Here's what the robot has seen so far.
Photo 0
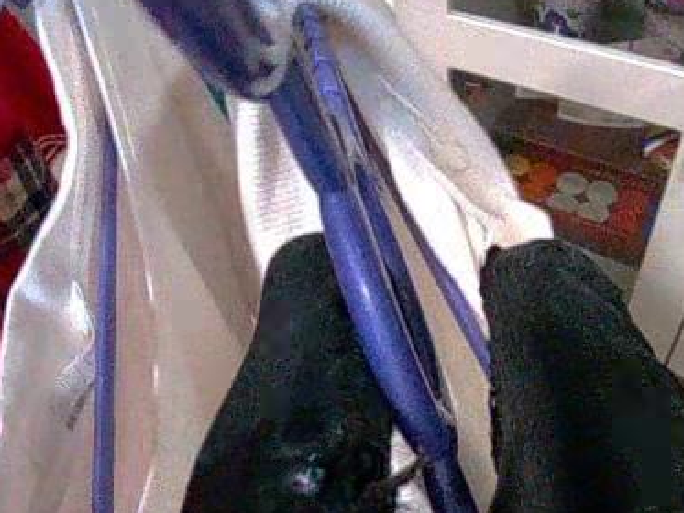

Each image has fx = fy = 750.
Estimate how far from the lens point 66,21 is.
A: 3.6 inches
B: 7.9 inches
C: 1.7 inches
B: 7.9 inches
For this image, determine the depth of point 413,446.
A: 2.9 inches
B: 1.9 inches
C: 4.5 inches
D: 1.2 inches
A: 2.9 inches
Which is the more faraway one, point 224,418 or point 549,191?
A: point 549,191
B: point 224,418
A: point 549,191
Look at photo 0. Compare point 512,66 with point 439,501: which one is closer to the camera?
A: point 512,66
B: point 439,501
B: point 439,501
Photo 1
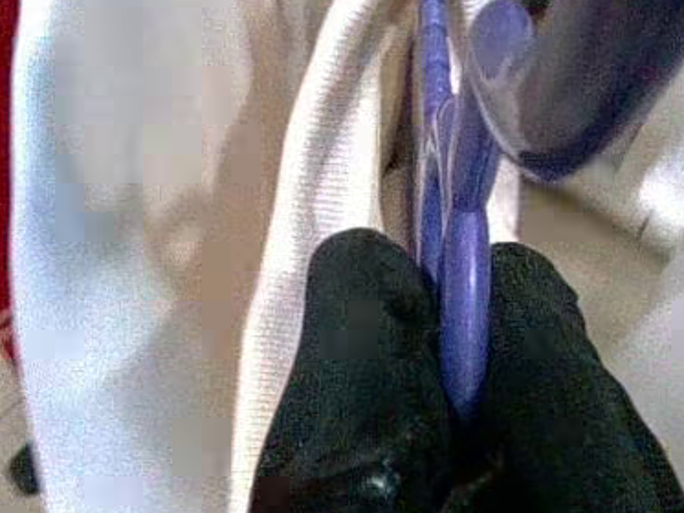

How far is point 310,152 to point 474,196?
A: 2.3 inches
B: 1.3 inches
A: 2.3 inches
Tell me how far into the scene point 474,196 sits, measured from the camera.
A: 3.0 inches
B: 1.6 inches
A: 3.0 inches
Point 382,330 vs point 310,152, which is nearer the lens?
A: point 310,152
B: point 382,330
B: point 382,330
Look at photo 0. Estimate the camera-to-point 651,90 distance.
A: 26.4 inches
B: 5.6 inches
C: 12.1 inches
A: 26.4 inches
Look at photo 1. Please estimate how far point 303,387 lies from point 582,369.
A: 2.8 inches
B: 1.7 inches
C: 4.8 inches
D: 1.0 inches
D: 1.0 inches
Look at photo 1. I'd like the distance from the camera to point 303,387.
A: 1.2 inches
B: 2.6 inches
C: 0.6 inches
B: 2.6 inches
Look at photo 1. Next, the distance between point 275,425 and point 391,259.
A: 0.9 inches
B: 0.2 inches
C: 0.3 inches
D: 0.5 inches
A: 0.9 inches
